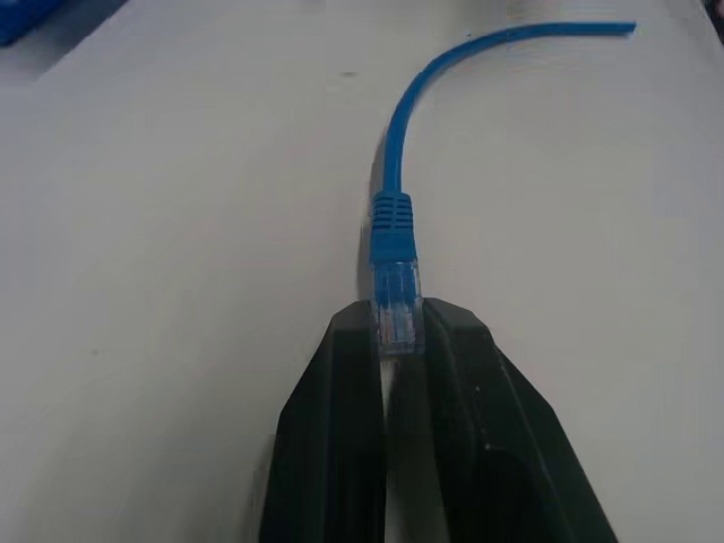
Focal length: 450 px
Operator: So which is further, the spot at pixel <557, 433> or the spot at pixel <456, 52>?
Robot: The spot at pixel <456, 52>
Operator: dist the spot at pixel <480, 441> to the spot at pixel <456, 52>, in metres?
Robot: 0.14 m
Operator: Tell me: the spot at pixel <376, 233> or the spot at pixel <351, 416>, which is nearer the camera?
Robot: The spot at pixel <351, 416>
Operator: How far from the camera would you say the spot at pixel <306, 384> is, in metres?
Robot: 0.07 m
Operator: Along the viewing direction, how far away is the spot at pixel <480, 441>, in metres?
Robot: 0.06 m
Operator: Could you estimate how far the spot at pixel <559, 440> is from the camera, in metres?
Robot: 0.06 m
Operator: What's the as-the-crow-flies distance from the spot at pixel <557, 433> to the spot at pixel <306, 384>, in metres?
Robot: 0.04 m
